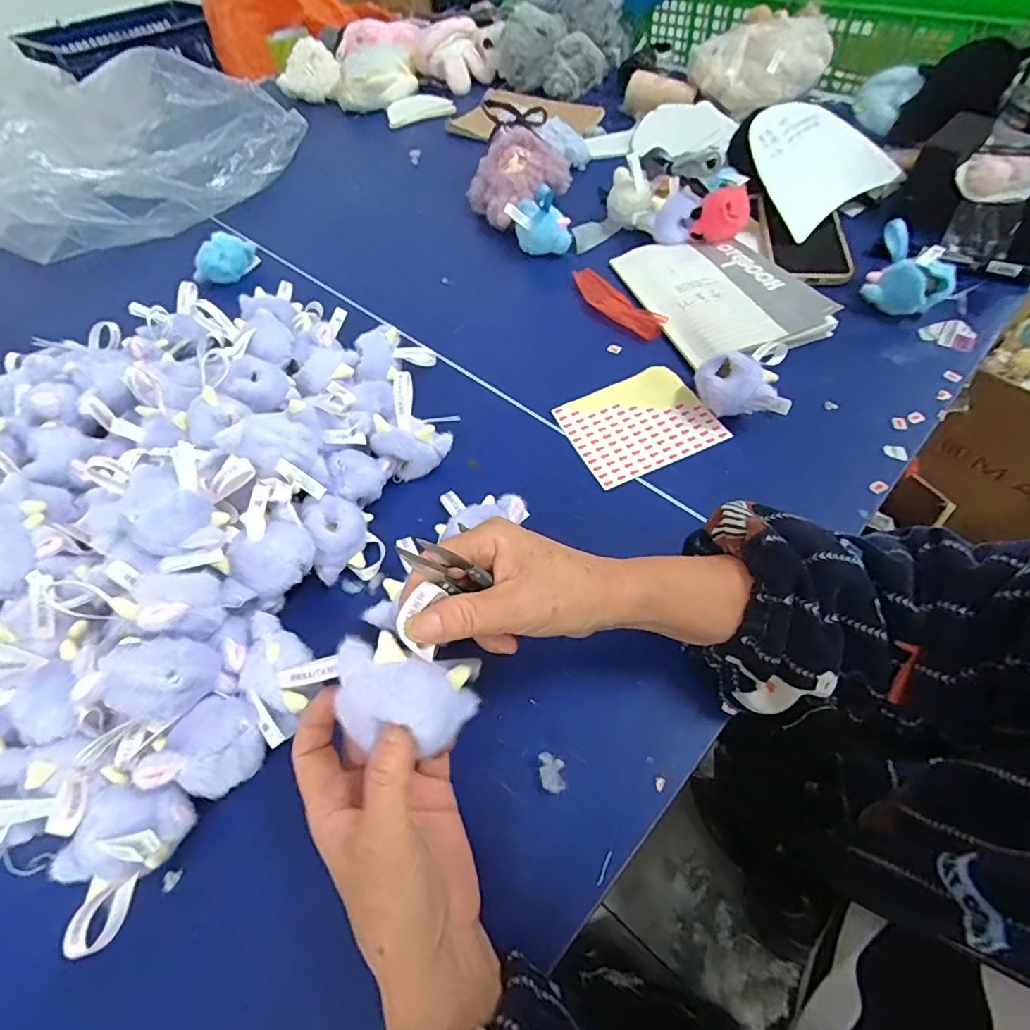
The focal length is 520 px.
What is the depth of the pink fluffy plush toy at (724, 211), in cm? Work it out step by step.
Edge pixels: (694, 220), (749, 220)
Physical size: about 6.2 cm
Apparent size = 749 - 694 = 55 px
Distance from the camera = focal length * physical size / apparent size = 520 * 6.2 / 55 = 58.6 cm
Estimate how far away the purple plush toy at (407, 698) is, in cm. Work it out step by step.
Edge pixels: (334, 699), (479, 699)
Physical size: about 7.1 cm
Apparent size = 479 - 334 = 145 px
Distance from the camera = focal length * physical size / apparent size = 520 * 7.1 / 145 = 25.5 cm
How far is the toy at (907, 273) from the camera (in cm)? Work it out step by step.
Edge pixels: (905, 221), (871, 306)
Physical size: about 8.7 cm
Apparent size = sqrt((905 - 871)^2 + (306 - 221)^2) = 92 px
Distance from the camera = focal length * physical size / apparent size = 520 * 8.7 / 92 = 49.2 cm
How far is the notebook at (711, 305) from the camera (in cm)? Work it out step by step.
Edge pixels: (610, 263), (837, 323)
Physical size: about 24.2 cm
Apparent size = sqrt((837 - 610)^2 + (323 - 263)^2) = 235 px
Distance from the camera = focal length * physical size / apparent size = 520 * 24.2 / 235 = 53.5 cm
